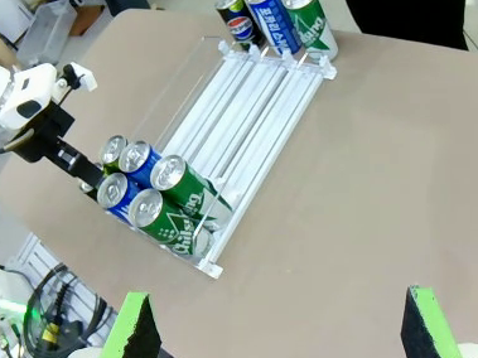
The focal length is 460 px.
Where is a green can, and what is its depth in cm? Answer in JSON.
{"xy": [307, 14], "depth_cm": 67.7}
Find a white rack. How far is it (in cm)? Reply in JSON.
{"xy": [236, 127], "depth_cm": 75.3}
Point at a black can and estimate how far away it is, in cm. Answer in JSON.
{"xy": [231, 5], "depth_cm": 76.2}
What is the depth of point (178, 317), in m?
0.613
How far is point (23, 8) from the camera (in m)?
3.612
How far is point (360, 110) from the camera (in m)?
0.685
